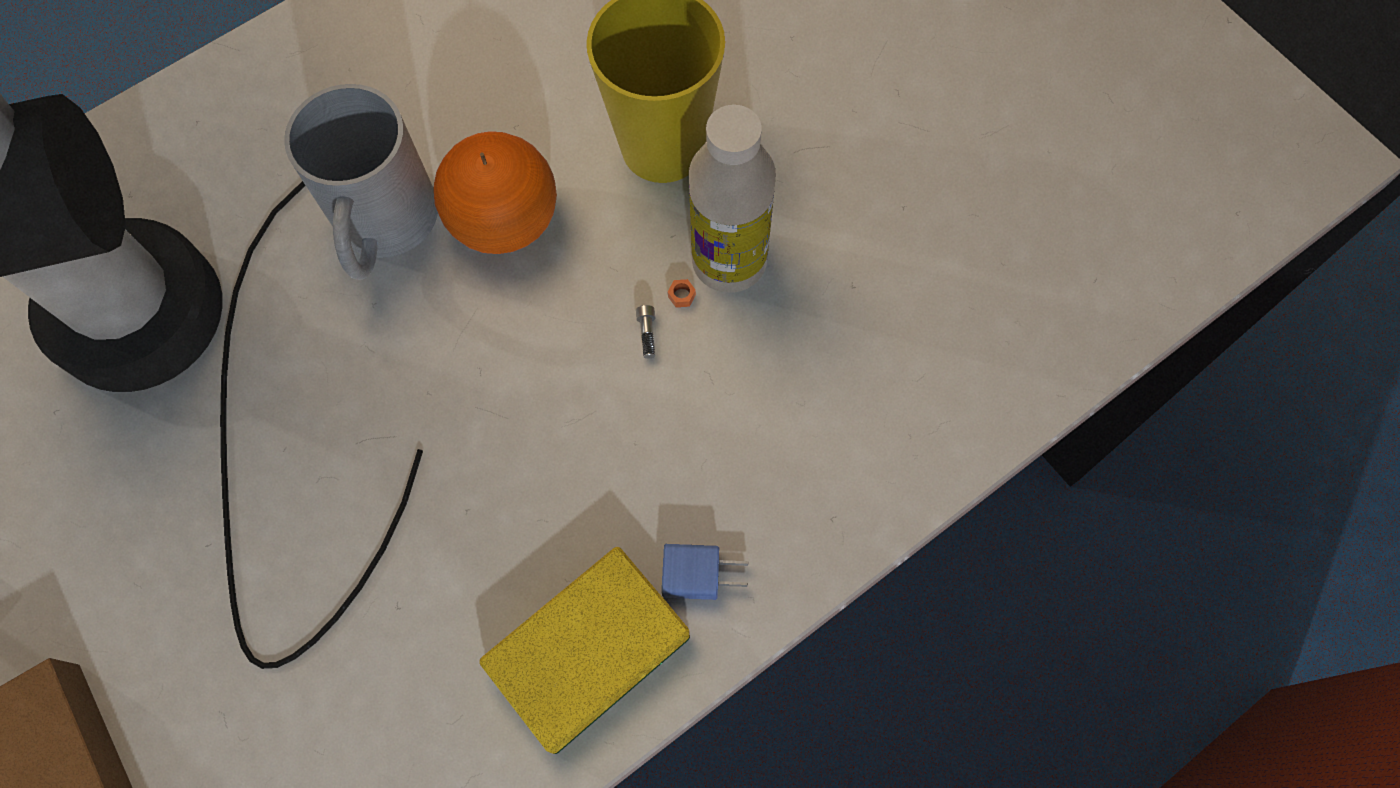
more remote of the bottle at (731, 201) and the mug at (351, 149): the mug
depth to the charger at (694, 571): 659 millimetres
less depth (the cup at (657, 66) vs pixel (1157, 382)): the cup at (657, 66)
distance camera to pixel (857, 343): 727 millimetres
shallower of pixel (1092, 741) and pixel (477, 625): pixel (477, 625)
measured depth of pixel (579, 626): 642 millimetres
